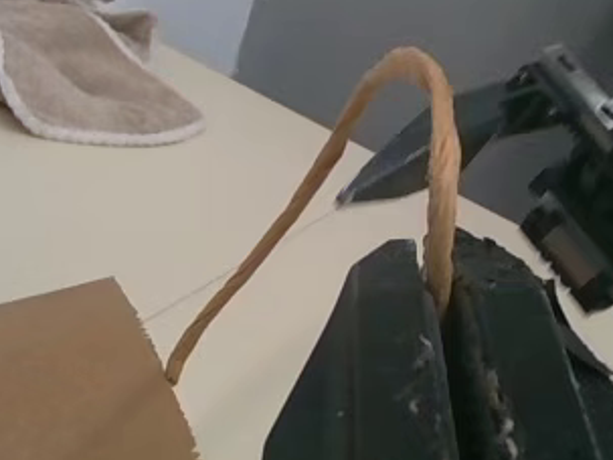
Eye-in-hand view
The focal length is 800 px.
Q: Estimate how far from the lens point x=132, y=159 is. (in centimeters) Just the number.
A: 59.7
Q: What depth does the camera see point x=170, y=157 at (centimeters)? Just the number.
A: 62.1
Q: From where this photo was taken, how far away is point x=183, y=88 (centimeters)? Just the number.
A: 74.7
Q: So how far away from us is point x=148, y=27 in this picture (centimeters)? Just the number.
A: 76.9
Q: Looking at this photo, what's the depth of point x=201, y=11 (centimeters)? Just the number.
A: 98.3
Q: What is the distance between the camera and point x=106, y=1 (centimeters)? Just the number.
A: 75.4
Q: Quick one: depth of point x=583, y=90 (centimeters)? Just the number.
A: 20.6
